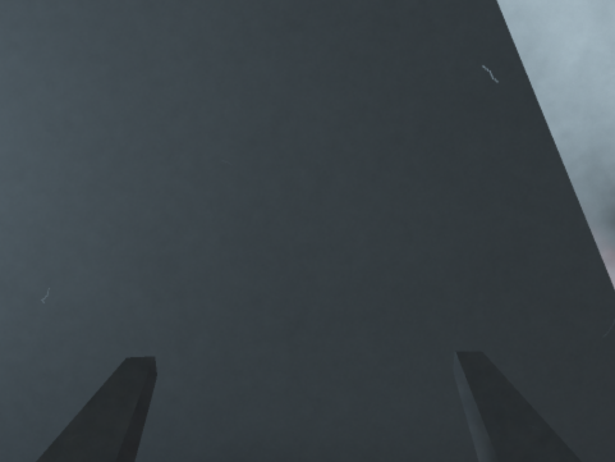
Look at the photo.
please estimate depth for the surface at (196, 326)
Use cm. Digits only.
27
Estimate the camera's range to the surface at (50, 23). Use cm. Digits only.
24
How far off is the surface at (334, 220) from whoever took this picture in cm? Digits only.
25
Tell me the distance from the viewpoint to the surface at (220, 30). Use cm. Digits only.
24
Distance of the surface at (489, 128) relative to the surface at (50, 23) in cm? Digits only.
14
